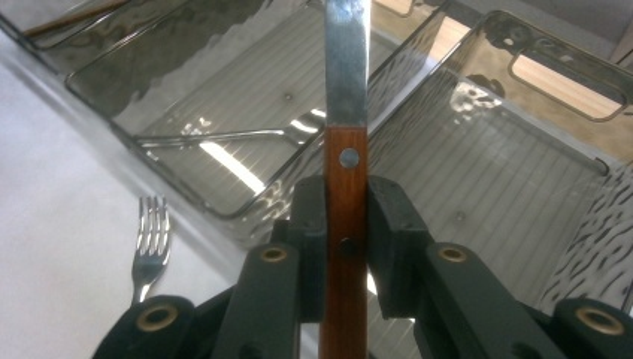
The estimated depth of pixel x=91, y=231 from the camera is 9.5 inches.
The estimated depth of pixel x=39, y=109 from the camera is 11.4 inches.
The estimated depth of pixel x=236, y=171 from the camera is 10.5 inches.
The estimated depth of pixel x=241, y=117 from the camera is 11.4 inches.
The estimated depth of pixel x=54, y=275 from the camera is 8.9 inches.
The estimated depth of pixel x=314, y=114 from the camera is 11.5 inches.
